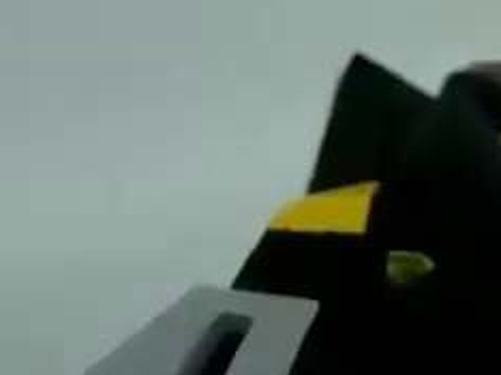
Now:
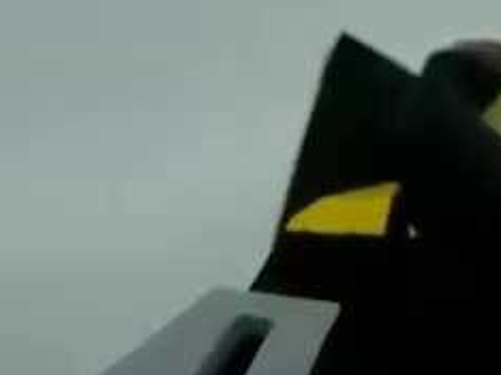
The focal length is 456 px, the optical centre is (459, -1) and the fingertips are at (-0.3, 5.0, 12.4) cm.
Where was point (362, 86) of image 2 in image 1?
[378, 107]
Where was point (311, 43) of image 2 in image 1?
[323, 60]
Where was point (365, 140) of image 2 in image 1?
[381, 159]
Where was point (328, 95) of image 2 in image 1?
[343, 114]
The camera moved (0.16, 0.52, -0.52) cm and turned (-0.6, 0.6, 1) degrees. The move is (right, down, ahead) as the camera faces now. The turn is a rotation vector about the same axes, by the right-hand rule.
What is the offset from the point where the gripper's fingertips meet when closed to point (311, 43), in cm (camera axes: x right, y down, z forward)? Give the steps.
Same point in image 1: (323, 60)
Lens distortion: small
With the camera's turn undone = (323, 60) rotated by (0.6, -0.6, -1) degrees = (319, 58)
Parallax in y = 58 - 43 = 15 px
Pixels from centre = 58 - (-1) = 59 px
Depth = (focal length × move down - pixels from centre × move ahead) / parallax = (456 × 0.52 - 59 × (-0.52)) / 15 = (237.12 - (-30.68)) / 15 = 267.8 / 15 = 17.9 cm
Right of the camera ≈ -6.1 cm
Down from the camera ≈ 1.8 cm
From the fingertips = (right, down, depth) - fingertips = (-6.1, 1.8, 17.9) - (-0.3, 5.0, 12.4) = (-5.8, -3.2, 5.5) cm
Between the fingers? no
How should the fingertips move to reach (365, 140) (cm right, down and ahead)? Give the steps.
Same point in image 1: (381, 159)
Lens distortion: too large to triangulate
Estimated depth ≈ 15.7 cm
Right of the camera ≈ -3.4 cm
Down from the camera ≈ 5.1 cm
From the fingertips = (right, down, depth) - fingertips = (-3.4, 5.1, 15.7) - (-0.3, 5.0, 12.4) = (-3.1, 0.1, 3.3) cm
Between the fingers? no
